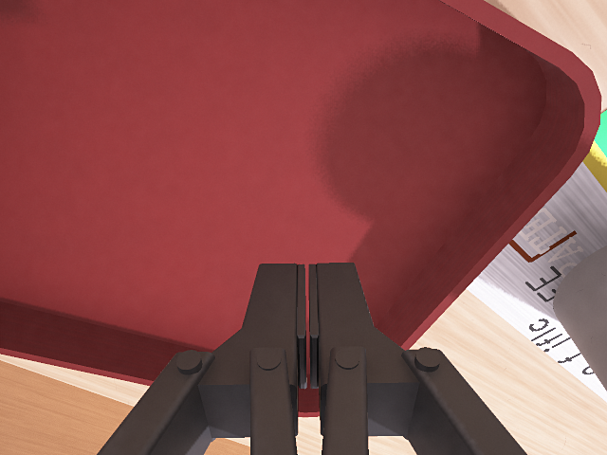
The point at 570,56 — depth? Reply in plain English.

About 12 cm from the camera.

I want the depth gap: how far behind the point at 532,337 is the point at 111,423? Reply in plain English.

The point at 111,423 is 145 cm farther back.

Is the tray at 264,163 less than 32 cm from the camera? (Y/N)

Y.

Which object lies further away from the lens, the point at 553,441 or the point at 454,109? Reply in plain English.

Farther: the point at 553,441

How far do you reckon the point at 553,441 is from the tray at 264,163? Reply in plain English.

About 32 cm, straight-line.

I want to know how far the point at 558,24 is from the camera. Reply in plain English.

14 cm or so.

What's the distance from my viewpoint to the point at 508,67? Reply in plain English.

I'd estimate 15 cm.

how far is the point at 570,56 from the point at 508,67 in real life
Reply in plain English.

roughly 3 cm

